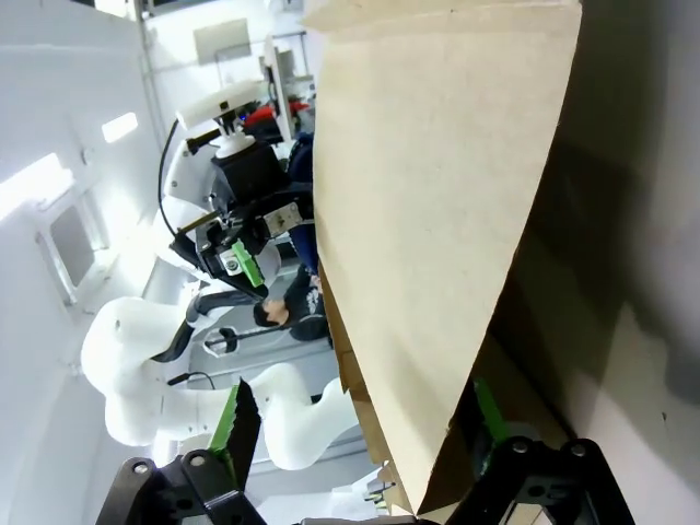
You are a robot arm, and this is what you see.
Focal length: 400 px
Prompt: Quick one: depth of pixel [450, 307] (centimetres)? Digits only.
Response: 11.2

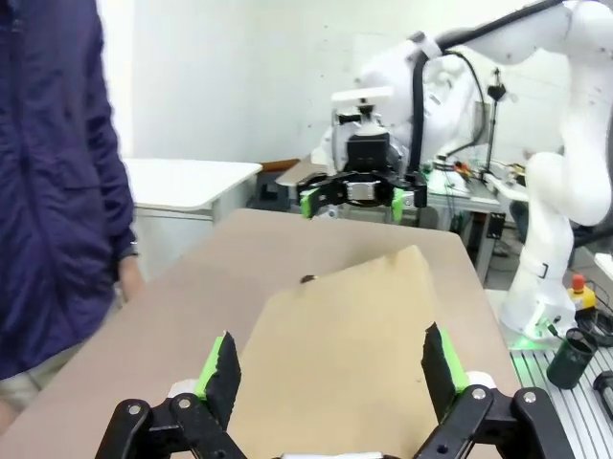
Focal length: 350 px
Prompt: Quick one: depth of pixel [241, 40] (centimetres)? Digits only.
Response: 285.7

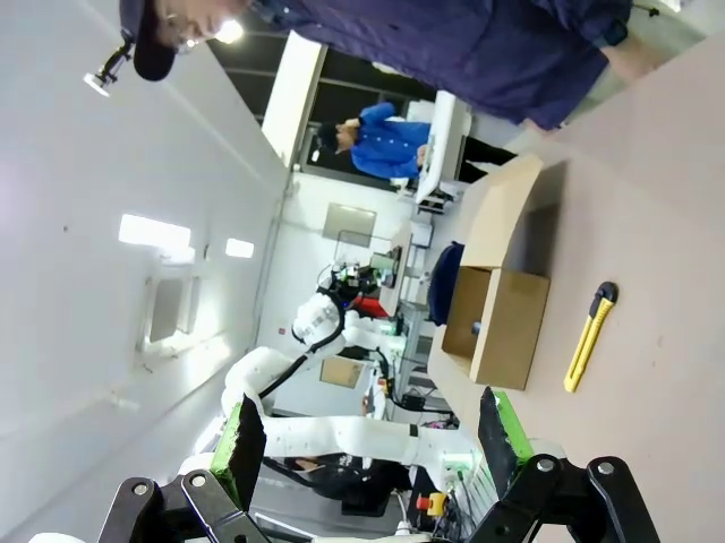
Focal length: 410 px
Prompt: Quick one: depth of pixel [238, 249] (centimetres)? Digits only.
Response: 469.5

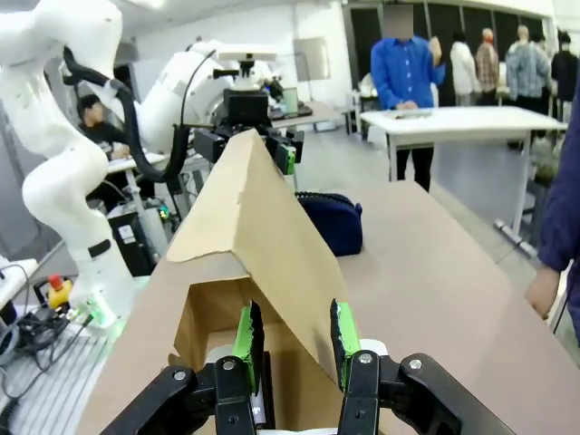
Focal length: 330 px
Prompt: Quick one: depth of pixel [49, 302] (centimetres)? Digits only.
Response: 70.1

